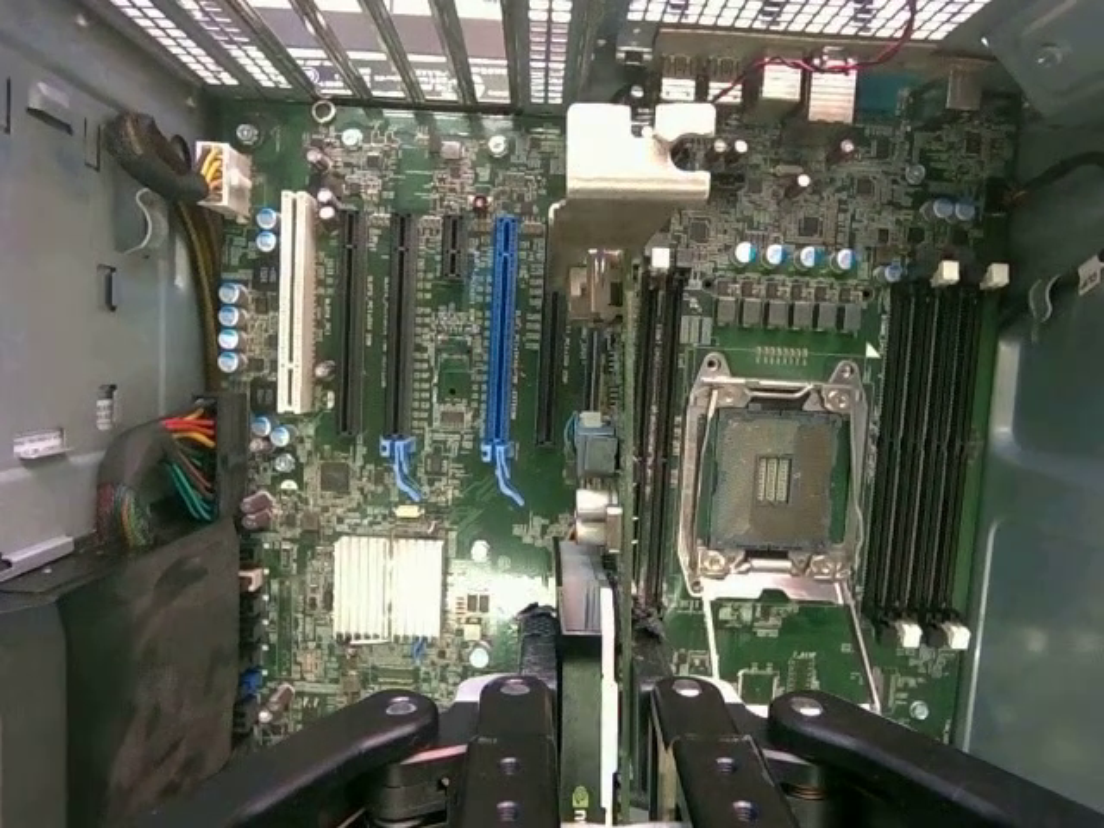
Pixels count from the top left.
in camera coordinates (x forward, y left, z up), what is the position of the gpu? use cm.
(13.8, -0.8, -3.7)
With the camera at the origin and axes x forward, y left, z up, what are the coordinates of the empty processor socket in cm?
(28.4, -9.5, -2.3)
